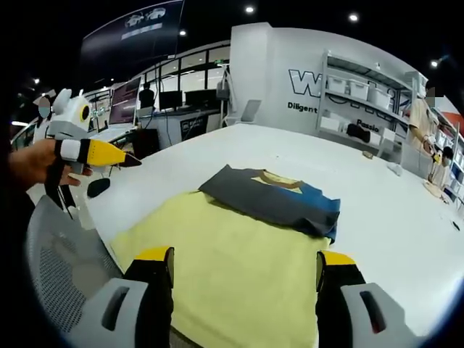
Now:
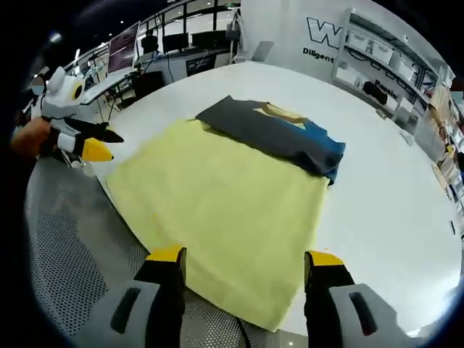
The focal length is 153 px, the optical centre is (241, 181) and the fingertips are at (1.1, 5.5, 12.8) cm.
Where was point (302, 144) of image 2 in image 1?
[301, 210]
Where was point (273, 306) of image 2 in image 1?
out of view
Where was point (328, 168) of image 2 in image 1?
[328, 228]
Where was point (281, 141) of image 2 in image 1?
[281, 210]
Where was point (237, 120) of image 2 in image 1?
[238, 192]
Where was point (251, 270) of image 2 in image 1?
[268, 332]
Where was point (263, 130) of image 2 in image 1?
[264, 201]
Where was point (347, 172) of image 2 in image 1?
[346, 222]
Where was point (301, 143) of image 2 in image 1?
[300, 209]
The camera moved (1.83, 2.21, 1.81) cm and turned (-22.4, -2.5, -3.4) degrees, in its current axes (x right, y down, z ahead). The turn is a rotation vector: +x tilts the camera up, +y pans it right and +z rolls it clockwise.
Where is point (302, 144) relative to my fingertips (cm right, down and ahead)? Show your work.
Match in image 1: (301, 210)
Lens distortion: small
Without the rotation = (301, 210) rotated by (22.4, 2.5, 3.4) degrees = (309, 153)
Shift in y = 153 - 144 = 9 px, too small to triangulate
Depth by eye ≈ 28.6 cm
Right of the camera ≈ 12.4 cm
Down from the camera ≈ -7.4 cm
From the fingertips = (right, down, depth) - fingertips = (12.4, -7.4, 28.6) - (1.1, 5.5, 12.8) = (11.3, -12.9, 15.8) cm
Between the fingers? no
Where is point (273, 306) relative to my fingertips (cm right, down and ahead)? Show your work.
Match in image 1: out of view, so can't triangulate
Depth by eye ≈ 12.9 cm
Right of the camera ≈ 3.6 cm
Down from the camera ≈ 14.3 cm
From the fingertips = (right, down, depth) - fingertips = (3.6, 14.3, 12.9) - (1.1, 5.5, 12.8) = (2.5, 8.8, 0.1) cm
Between the fingers? no
